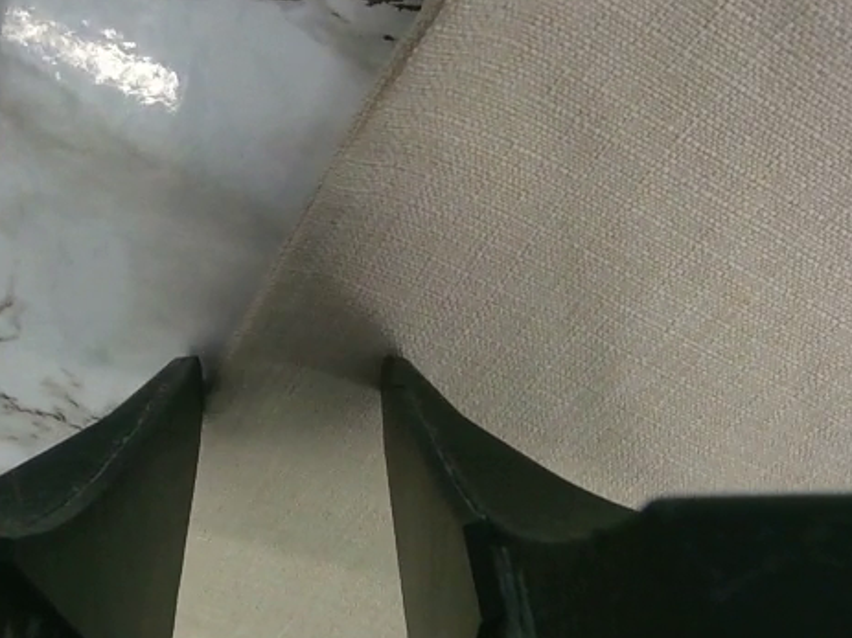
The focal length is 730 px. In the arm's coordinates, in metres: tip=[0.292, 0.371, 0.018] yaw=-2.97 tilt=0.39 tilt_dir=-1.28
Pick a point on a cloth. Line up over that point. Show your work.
Cloth: at (611, 195)
Spot straight below the gripper: (291, 370)
Gap right in the picture ≈ 0.059 m
Gap up in the picture ≈ 0.038 m
Picture right, in the arm's axes = (cos(yaw), sin(yaw)) = (cos(-2.97), sin(-2.97)) = (-0.985, -0.171)
Picture up, in the arm's axes = (-sin(yaw), cos(yaw)) = (0.171, -0.985)
Move = gap right × picture right + gap up × picture up = 0.059 × (-0.985, -0.171) + 0.038 × (0.171, -0.985) = (-0.052, -0.048) m
Target = tip + move = (0.292, 0.371) + (-0.052, -0.048) = (0.240, 0.323) m
Distance to move = √((-0.052)² + (-0.048)²) = 0.071 m
Lined up already (within 0.02 m)? 0.071 ≥ 0.02, so no
